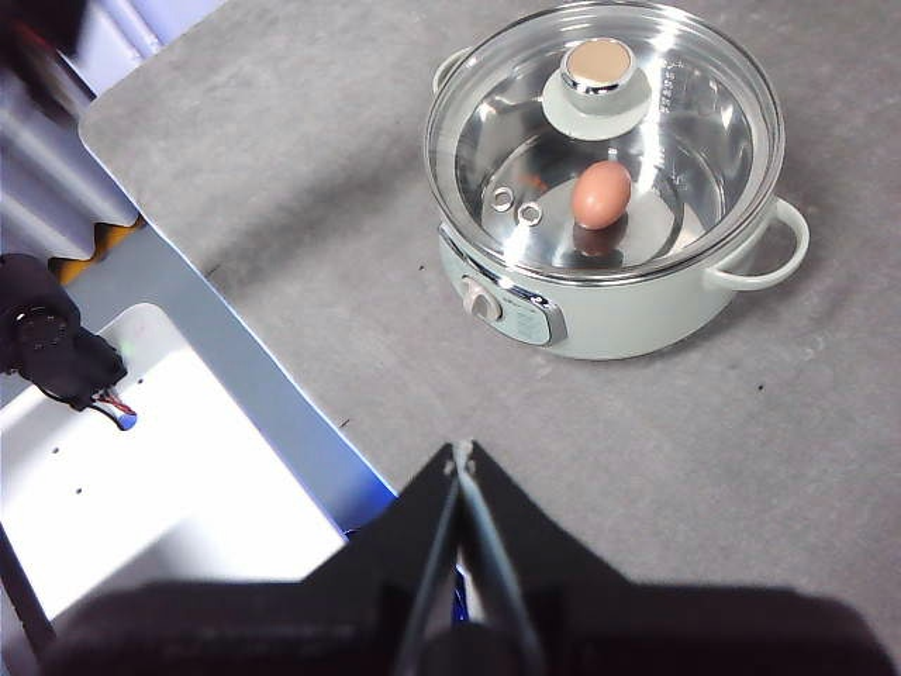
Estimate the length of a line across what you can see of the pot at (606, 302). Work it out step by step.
Real size ≈ 22.8 cm
Opposite edges: (441, 216), (785, 135)
Size in pixels = √((785 - 441)² + (216 - 135)²) = 353 px
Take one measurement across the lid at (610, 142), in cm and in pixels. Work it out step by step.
Real size ≈ 24.1 cm
Opposite edges: (425, 138), (781, 147)
Size in pixels = √((781 - 425)² + (147 - 138)²) = 356 px
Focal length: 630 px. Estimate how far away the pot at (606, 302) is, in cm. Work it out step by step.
Distance from the camera = focal length · real size / size in pixels = 630 · 22.8 / 353 = 40.7 cm
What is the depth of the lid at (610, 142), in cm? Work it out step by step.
Distance from the camera = focal length · real size / size in pixels = 630 · 24.1 / 356 = 42.6 cm
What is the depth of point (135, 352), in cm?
58.8
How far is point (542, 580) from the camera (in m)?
0.079
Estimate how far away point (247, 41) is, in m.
0.763
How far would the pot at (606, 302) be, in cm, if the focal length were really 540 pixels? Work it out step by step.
Distance from the camera = focal length · real size / size in pixels = 540 · 22.8 / 353 = 34.9 cm
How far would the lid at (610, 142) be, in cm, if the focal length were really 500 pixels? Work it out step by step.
Distance from the camera = focal length · real size / size in pixels = 500 · 24.1 / 356 = 33.8 cm
